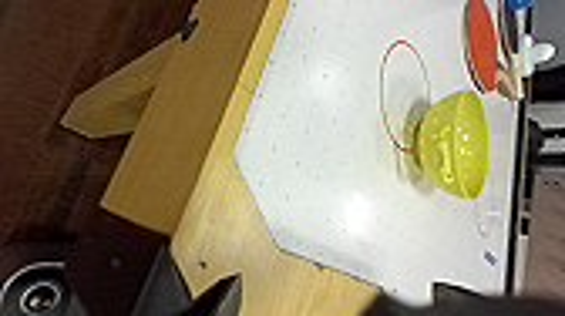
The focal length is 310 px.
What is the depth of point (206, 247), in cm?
15.9
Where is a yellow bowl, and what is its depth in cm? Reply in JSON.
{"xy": [452, 149], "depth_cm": 29.2}
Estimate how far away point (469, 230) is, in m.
0.514
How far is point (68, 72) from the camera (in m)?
0.784
